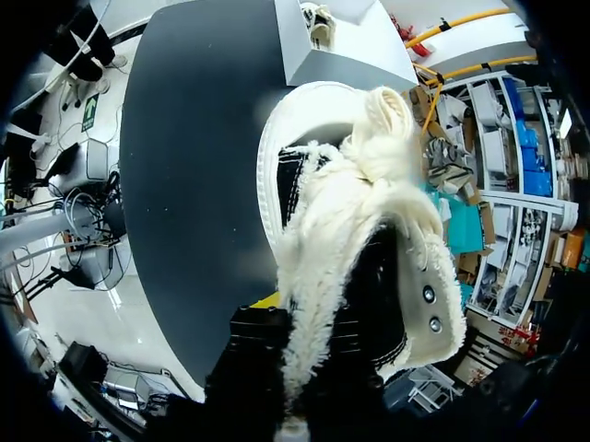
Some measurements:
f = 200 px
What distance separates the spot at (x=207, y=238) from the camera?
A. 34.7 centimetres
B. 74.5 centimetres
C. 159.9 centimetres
A
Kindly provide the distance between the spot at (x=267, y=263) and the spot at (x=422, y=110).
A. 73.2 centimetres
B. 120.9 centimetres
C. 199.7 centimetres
C
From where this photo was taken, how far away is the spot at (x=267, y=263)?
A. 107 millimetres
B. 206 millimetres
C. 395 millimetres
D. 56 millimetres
C
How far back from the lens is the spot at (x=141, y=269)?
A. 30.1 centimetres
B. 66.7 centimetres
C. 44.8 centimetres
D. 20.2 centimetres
A
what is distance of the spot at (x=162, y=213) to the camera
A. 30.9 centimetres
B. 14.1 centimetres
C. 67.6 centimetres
A
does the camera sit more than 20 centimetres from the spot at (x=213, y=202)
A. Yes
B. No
A
